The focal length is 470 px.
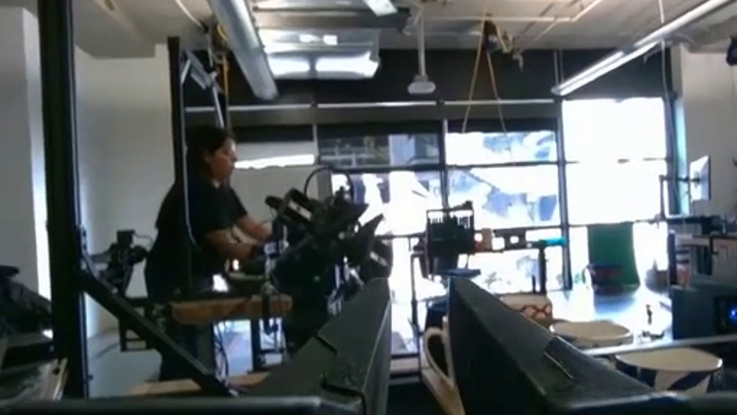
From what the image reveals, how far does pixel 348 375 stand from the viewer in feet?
0.202

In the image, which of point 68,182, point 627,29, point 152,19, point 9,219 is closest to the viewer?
point 68,182

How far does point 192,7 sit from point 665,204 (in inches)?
144.11

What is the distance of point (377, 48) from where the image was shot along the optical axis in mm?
3380

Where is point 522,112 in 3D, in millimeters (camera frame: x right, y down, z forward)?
(1225, -756, 3694)

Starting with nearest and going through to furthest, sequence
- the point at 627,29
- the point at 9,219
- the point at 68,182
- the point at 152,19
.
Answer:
the point at 68,182 → the point at 9,219 → the point at 152,19 → the point at 627,29

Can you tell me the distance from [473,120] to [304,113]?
1.315 metres

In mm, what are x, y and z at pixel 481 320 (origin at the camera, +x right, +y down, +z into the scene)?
(20, 20, 82)

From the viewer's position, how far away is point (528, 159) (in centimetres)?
365.7

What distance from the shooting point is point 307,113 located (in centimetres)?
362.3

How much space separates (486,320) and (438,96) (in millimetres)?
3763

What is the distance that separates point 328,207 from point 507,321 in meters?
0.565

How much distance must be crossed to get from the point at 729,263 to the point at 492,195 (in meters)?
1.629

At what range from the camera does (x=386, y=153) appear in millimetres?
3623

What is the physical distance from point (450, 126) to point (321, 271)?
3.137 m

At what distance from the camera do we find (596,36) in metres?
3.590

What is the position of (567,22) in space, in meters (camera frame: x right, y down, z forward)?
(1.422, -1.320, 3.321)

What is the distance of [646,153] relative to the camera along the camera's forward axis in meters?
3.679

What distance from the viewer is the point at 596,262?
3272 millimetres

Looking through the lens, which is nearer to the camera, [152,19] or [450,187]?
[152,19]

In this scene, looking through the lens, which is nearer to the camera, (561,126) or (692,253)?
(692,253)

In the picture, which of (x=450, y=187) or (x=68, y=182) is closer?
(x=68, y=182)

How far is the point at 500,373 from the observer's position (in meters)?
0.073
